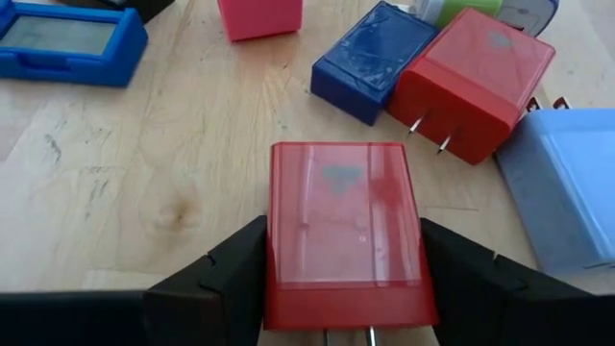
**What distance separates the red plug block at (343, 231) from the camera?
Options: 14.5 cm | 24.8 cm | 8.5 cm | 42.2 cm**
8.5 cm

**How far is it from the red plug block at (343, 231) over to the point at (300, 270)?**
1.6 cm

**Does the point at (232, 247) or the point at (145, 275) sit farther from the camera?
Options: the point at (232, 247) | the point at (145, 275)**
the point at (145, 275)

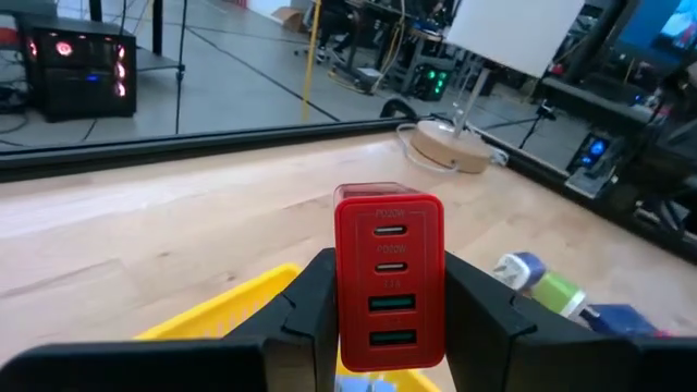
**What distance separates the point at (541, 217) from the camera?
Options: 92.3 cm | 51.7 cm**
51.7 cm

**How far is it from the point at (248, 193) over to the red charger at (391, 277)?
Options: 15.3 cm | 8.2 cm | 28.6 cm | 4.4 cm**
28.6 cm

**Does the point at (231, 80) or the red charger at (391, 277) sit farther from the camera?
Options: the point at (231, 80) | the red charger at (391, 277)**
the point at (231, 80)

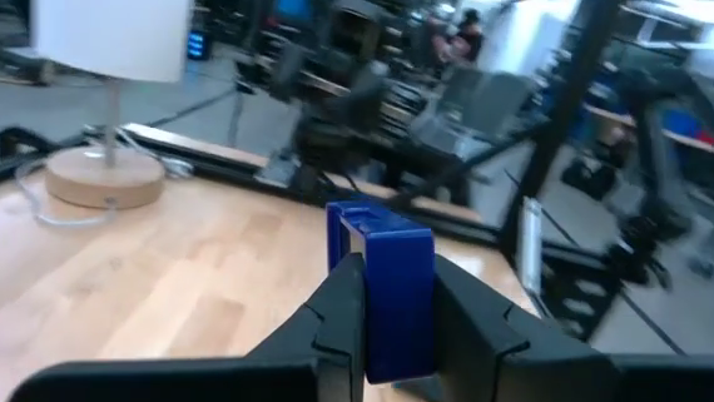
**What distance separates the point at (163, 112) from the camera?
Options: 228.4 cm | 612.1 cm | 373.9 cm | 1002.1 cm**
373.9 cm

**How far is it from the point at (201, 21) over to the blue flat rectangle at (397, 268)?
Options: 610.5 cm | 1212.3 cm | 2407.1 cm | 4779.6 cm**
610.5 cm

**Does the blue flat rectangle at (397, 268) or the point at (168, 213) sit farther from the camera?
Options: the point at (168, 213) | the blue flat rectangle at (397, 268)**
the point at (168, 213)

